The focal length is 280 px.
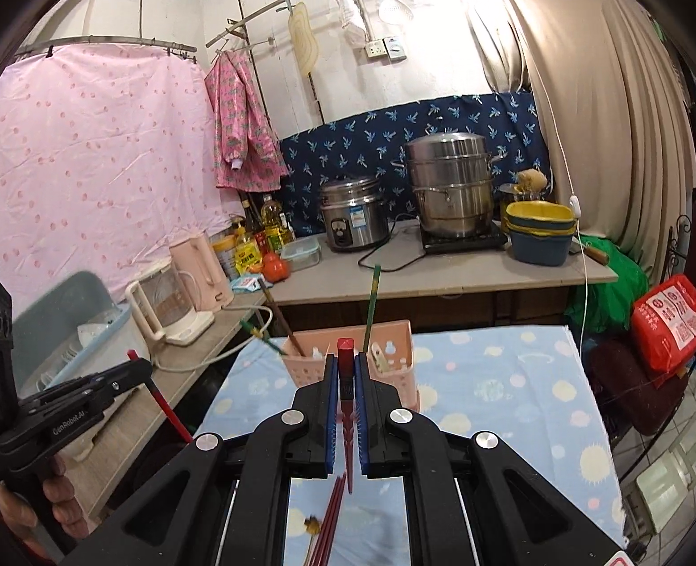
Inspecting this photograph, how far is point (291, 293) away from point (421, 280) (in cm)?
39.4

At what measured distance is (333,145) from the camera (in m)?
1.123

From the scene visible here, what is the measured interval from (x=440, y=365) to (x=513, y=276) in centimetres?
35.8

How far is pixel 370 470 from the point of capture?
0.197ft

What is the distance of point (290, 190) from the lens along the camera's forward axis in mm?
1303

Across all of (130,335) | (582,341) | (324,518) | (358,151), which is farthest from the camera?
(358,151)

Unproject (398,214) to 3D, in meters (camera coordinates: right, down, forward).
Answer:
(0.233, -0.319, 1.248)

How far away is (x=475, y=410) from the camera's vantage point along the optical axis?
0.365 m

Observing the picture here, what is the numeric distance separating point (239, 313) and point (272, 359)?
204 mm

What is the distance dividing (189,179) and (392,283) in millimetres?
948

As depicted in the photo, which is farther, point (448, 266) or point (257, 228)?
point (257, 228)

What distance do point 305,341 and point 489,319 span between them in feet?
2.144

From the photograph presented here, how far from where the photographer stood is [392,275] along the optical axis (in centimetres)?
80.3

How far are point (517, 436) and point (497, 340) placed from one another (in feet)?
0.742

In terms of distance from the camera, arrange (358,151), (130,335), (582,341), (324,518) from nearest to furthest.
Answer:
1. (324,518)
2. (130,335)
3. (582,341)
4. (358,151)

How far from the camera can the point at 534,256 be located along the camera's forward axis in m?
0.646

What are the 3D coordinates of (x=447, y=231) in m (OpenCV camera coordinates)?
(0.314, -0.165, 0.831)

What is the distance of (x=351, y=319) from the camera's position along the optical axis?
3.066 ft

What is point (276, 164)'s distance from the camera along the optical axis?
1.155 m

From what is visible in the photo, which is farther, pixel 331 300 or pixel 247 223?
pixel 247 223

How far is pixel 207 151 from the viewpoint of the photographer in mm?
1047

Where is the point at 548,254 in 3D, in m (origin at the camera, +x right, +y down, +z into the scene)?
(0.550, -0.086, 0.612)

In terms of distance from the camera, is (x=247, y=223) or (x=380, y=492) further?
(x=247, y=223)
